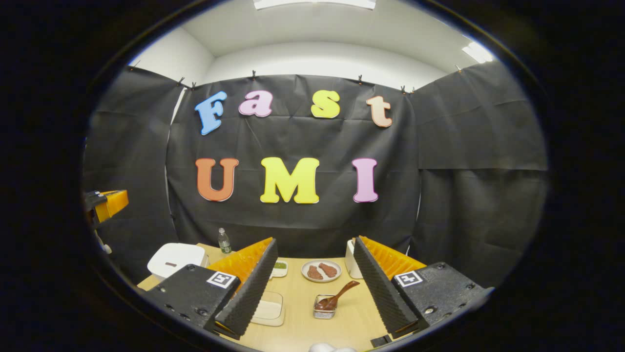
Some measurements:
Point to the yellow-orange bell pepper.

This image doesn't seem to have a yellow-orange bell pepper in it.

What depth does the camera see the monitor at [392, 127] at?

I don't see the monitor anywhere in the frame.

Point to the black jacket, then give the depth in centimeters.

I don't see the black jacket anywhere in the frame.

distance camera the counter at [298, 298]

Looking through the camera, the counter at [298, 298] is about 45.9 centimetres away.

